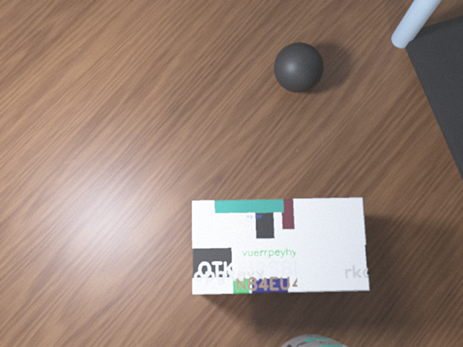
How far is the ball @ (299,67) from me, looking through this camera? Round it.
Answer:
Approximately 17 in.
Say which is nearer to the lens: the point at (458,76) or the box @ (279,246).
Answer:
The box @ (279,246).
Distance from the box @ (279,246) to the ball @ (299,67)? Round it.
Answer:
Approximately 6 in.
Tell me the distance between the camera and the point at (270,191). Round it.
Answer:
Approximately 18 in.
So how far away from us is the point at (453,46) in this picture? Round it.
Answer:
Approximately 19 in.
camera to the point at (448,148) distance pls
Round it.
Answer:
Approximately 18 in.
